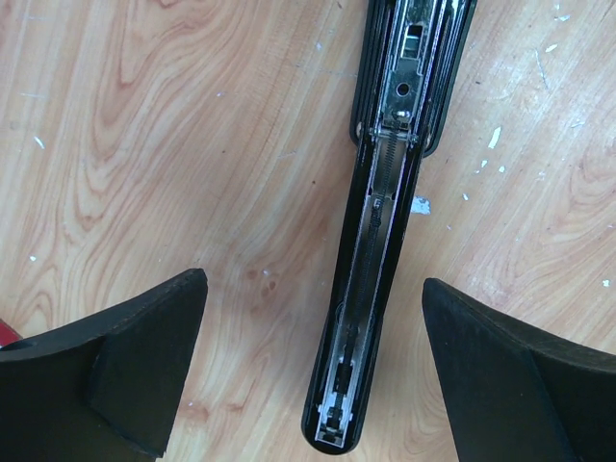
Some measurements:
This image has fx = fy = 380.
The distance from the camera to pixel 382,390 is 7.4 in.
In camera coordinates, pixel 53,106 has a depth of 7.3 in.
The vector from pixel 382,390 to pixel 53,106 has a length of 8.6 in.
